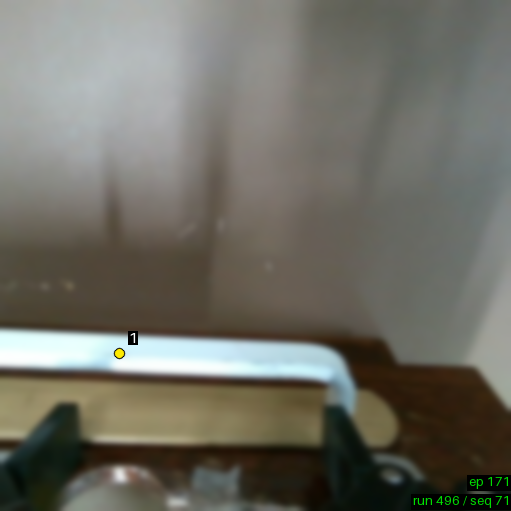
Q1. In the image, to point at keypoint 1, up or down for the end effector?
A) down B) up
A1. B) up

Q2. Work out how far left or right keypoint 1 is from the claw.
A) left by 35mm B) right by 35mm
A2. A) left by 35mm

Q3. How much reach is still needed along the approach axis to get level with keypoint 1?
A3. 8mm

